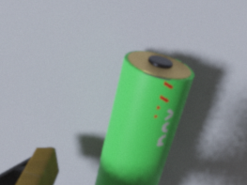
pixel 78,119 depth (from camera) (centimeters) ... 12.4
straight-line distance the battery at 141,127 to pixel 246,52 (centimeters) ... 4.2
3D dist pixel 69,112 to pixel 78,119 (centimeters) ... 0.4
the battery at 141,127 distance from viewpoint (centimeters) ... 9.8
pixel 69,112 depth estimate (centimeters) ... 12.3
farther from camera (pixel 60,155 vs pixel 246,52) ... pixel 60,155
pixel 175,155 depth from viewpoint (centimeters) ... 12.6
